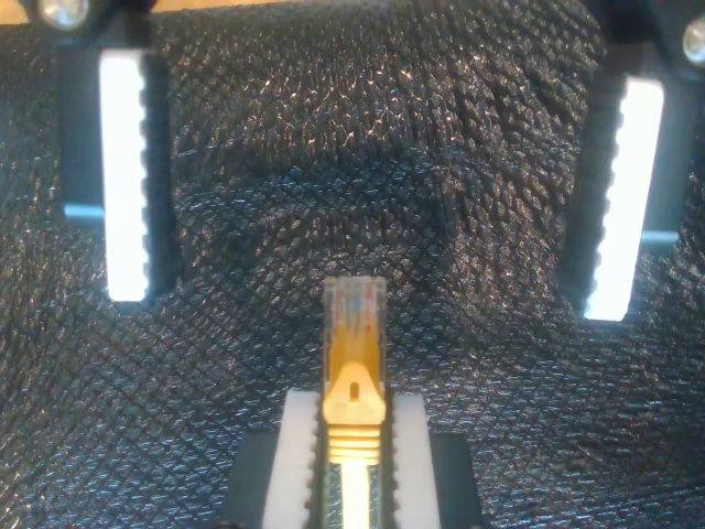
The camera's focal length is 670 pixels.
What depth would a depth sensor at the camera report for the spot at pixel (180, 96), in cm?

roughly 43.5 centimetres

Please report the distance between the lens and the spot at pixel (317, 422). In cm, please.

roughly 13.1 centimetres

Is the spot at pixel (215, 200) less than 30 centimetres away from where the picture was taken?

nope

